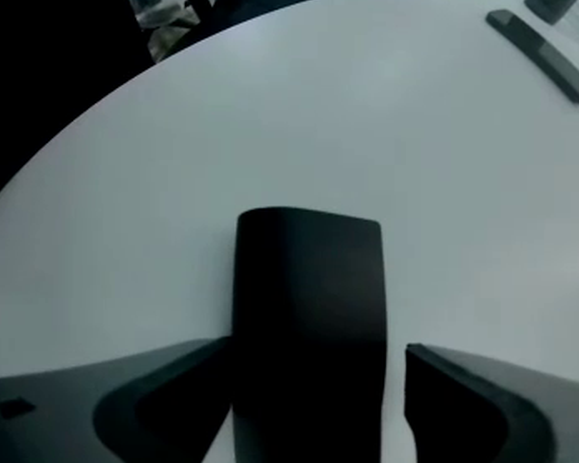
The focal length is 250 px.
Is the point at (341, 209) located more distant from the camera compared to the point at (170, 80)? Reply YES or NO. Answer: NO.
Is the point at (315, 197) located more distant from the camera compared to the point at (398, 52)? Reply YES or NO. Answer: NO.
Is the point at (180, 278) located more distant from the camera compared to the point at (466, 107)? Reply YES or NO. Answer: NO.
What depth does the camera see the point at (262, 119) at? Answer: Roughly 13.9 cm.
